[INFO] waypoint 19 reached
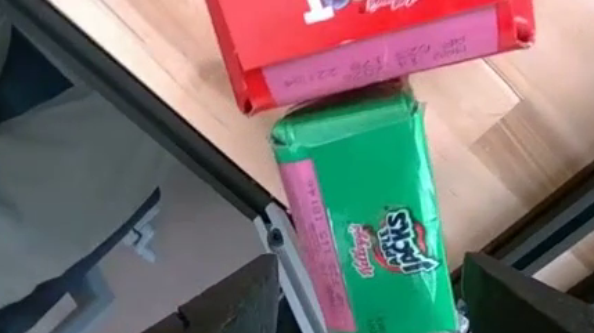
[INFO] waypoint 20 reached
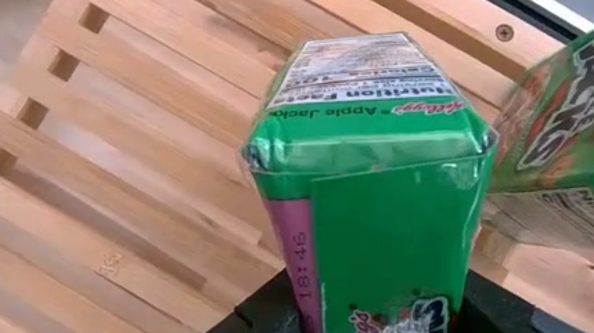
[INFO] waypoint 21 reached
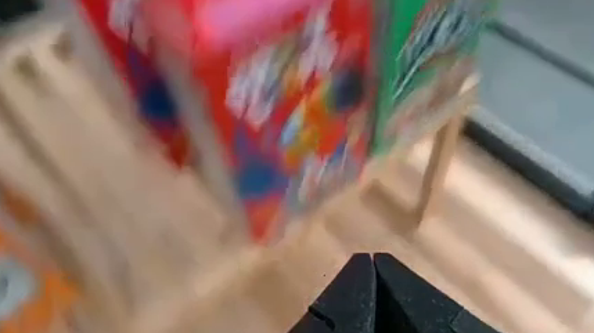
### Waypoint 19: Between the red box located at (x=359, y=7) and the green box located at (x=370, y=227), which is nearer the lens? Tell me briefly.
The red box, I think.

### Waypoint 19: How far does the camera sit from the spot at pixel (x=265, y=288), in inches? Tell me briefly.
Maybe 3.4 inches.

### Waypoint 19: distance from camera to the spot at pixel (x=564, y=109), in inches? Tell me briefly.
Somewhere near 8.3 inches.

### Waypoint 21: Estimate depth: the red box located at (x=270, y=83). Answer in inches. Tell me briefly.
6.4 inches or so.

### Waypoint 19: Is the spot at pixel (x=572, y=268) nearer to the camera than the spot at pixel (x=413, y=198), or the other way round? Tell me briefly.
The spot at pixel (x=413, y=198) is the nearer one.

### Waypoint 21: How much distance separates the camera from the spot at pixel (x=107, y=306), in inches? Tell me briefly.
I'd say 8.5 inches.

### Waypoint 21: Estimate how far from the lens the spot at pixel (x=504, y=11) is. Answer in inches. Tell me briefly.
Depth: 78.6 inches.

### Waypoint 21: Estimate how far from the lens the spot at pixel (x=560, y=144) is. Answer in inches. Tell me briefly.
Looks like 60.1 inches.

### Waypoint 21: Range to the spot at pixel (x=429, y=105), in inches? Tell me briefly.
10.0 inches, roughly.

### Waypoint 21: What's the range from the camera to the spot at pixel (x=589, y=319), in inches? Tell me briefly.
Depth: 13.7 inches.

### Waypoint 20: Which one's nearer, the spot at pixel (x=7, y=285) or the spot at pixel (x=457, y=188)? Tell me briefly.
The spot at pixel (x=457, y=188) is nearer the lens.

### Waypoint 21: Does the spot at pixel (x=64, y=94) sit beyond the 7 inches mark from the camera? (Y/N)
Y

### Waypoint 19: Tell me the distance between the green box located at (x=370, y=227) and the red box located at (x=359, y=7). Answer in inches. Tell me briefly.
Roughly 2.3 inches.

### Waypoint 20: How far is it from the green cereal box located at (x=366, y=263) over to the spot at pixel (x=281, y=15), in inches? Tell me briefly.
It comes to 6.9 inches.

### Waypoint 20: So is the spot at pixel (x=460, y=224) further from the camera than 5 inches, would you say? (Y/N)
N

